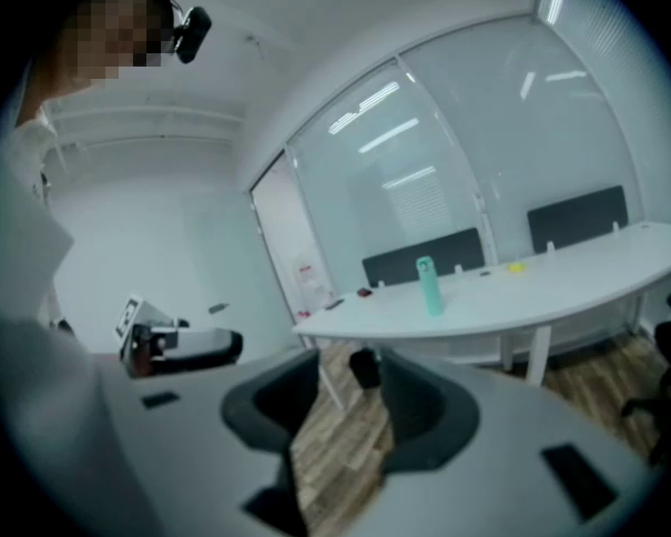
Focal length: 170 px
Depth check: which is nearer the camera, the spot at (324, 317) or the cup?
The cup is nearer the lens.

